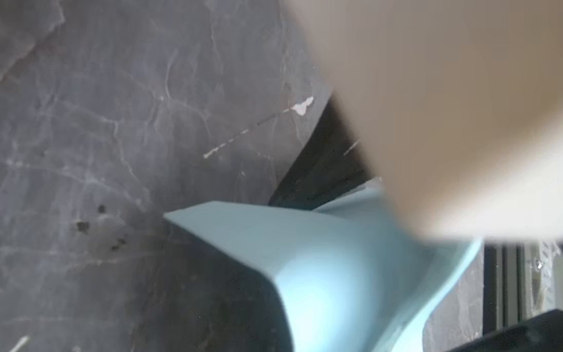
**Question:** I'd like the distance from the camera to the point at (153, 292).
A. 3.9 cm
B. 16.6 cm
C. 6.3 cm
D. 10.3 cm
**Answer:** D. 10.3 cm

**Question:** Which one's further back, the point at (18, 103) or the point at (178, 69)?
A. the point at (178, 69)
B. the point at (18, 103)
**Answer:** A. the point at (178, 69)

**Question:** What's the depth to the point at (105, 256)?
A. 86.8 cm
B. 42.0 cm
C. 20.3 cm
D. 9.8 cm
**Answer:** D. 9.8 cm

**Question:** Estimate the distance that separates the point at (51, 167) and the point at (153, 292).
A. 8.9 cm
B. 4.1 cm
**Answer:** B. 4.1 cm

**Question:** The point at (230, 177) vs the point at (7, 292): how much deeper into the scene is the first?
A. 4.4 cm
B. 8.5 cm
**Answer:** A. 4.4 cm

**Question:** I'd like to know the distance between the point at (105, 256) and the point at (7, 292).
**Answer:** 2.2 cm

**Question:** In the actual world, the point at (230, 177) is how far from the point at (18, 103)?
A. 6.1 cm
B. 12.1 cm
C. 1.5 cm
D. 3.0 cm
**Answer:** A. 6.1 cm

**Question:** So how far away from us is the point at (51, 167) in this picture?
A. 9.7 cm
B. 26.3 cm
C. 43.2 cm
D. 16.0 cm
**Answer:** A. 9.7 cm

